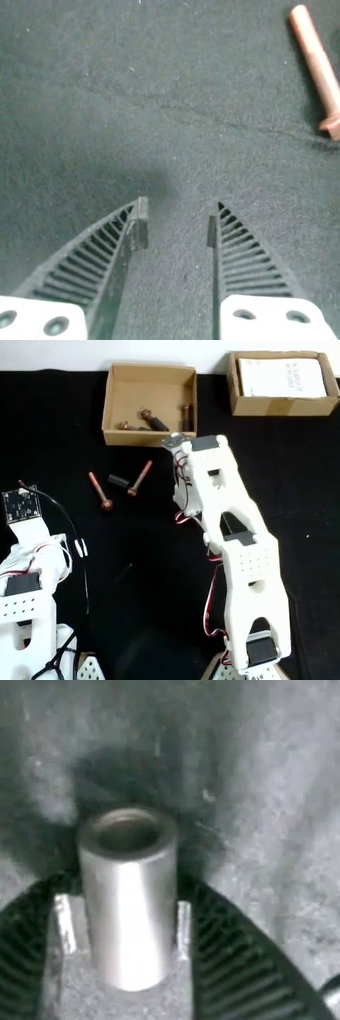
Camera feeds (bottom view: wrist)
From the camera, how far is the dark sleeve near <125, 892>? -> approximately 11.1 centimetres
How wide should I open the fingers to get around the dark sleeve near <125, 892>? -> approximately 2.0 centimetres
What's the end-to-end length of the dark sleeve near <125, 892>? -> approximately 4.1 centimetres
